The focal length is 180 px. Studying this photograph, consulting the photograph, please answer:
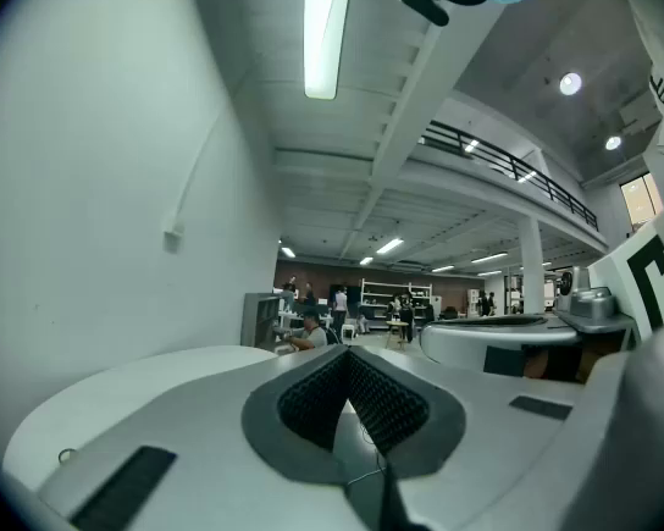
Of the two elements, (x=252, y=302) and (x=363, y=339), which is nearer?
(x=252, y=302)

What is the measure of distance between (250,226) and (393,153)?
56.77 inches

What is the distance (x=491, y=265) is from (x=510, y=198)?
2.82m

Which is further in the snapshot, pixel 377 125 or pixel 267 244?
pixel 267 244

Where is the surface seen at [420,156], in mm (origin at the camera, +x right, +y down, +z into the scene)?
(943, -1172, 1669)

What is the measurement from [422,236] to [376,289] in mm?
1994

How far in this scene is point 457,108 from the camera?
70.78 inches

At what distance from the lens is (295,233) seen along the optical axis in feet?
14.57

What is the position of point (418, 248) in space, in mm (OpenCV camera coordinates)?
(2018, -393, 4047)

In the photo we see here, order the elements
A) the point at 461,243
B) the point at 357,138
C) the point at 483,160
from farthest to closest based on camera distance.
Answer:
the point at 461,243, the point at 483,160, the point at 357,138

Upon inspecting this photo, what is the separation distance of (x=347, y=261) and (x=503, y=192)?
13.215 ft

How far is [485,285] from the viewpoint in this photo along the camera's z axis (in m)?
4.38

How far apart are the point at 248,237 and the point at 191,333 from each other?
3.126ft

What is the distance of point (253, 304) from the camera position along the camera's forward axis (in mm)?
1655

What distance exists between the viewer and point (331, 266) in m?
5.25

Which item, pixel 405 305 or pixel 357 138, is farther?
pixel 405 305

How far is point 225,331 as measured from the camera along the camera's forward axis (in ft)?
4.29

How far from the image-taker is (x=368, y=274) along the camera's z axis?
5.09m

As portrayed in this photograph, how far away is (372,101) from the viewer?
1.11m

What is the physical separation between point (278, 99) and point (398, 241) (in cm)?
304.0

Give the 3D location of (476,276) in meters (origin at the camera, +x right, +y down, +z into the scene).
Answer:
(4.464, 0.390, 4.776)

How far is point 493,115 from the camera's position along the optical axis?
164.4cm

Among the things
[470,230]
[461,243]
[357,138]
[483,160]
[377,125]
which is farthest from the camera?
[461,243]
